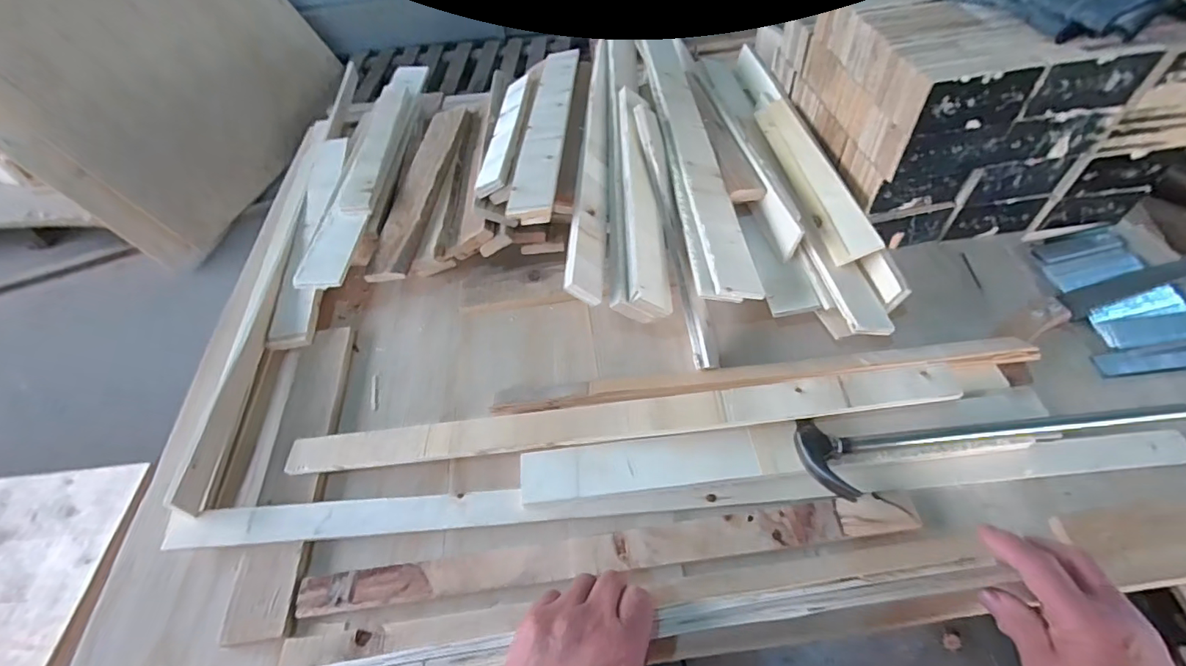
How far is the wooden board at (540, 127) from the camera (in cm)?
69.7
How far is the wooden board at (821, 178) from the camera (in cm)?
67.9
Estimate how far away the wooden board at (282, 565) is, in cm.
54.6
